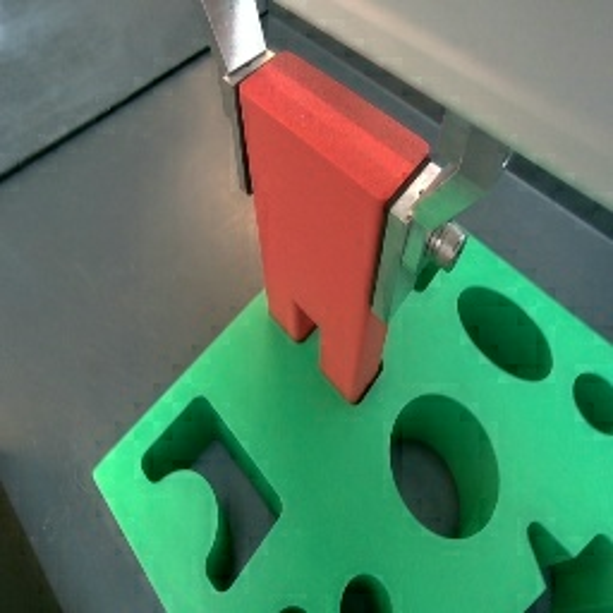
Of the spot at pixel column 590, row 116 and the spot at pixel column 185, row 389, the spot at pixel column 185, row 389 is lower.
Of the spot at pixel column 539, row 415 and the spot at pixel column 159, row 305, the spot at pixel column 539, row 415 is higher.
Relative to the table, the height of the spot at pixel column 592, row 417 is 1.2 in.
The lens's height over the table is 9.1 in.
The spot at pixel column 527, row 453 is 2.0 in above the table.
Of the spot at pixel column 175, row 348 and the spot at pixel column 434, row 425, the spot at pixel column 434, row 425 is higher.
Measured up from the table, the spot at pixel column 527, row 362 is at 1.2 in.
